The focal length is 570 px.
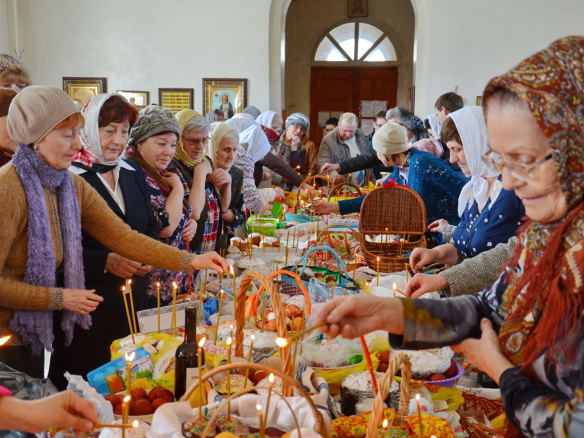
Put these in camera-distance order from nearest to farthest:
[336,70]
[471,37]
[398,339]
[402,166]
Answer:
[398,339]
[402,166]
[471,37]
[336,70]

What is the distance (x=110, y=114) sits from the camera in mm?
2426

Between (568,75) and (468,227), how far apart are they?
1.59m

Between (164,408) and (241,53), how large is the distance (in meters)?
9.04

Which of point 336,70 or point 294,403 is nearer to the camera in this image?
point 294,403

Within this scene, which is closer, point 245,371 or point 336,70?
point 245,371

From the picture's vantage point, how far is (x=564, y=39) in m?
0.98

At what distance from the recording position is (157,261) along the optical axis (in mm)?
2230

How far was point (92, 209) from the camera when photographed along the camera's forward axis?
223cm

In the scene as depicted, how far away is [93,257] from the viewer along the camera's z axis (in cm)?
227

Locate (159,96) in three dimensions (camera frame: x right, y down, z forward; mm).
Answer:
(-2277, -2100, 9851)

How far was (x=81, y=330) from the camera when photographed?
2279 mm

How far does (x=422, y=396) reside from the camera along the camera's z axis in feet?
4.94

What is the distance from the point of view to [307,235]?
4000 millimetres

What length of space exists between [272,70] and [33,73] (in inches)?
160

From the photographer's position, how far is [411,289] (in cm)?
172

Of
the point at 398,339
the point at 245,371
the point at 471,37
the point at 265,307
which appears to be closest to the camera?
the point at 398,339

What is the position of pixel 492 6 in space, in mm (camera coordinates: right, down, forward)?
(3287, -3478, 9414)

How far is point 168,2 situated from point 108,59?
55.9 inches

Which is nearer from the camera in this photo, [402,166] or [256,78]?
[402,166]

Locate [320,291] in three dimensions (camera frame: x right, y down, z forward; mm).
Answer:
(113, 292, 2307)

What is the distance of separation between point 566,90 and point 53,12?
10416mm

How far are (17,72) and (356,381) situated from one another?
2831 mm
